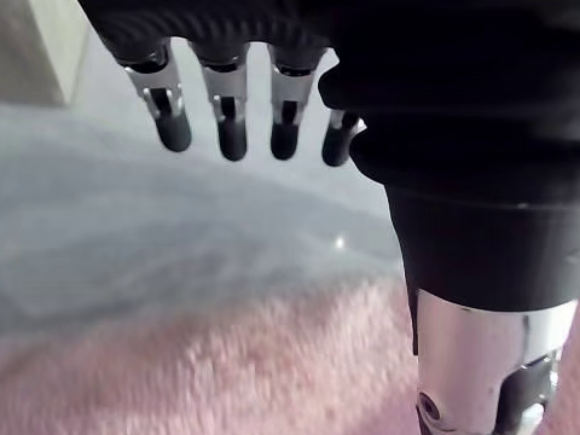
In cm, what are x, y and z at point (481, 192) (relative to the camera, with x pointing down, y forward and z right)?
(-0.3, 5.4, 2.7)

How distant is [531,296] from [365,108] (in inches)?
1.58

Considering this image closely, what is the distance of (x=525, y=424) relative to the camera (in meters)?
0.074

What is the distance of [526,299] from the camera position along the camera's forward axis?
6.1 cm

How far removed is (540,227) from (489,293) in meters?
0.013

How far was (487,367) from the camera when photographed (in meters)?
0.069

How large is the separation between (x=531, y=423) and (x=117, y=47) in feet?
0.429

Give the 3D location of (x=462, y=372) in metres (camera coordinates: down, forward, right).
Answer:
(0.030, 0.072, 0.033)

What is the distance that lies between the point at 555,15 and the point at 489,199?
0.074ft

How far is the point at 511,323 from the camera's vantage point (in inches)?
2.52

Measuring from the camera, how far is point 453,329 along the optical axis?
70 mm

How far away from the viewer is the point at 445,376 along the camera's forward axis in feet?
0.245

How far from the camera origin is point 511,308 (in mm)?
62

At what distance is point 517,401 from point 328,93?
0.223 ft

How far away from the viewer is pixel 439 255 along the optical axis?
2.50 inches

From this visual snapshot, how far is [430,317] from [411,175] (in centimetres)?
3.1

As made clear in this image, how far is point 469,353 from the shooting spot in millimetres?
70

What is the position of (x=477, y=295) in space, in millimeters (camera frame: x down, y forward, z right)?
(13, 63, 31)
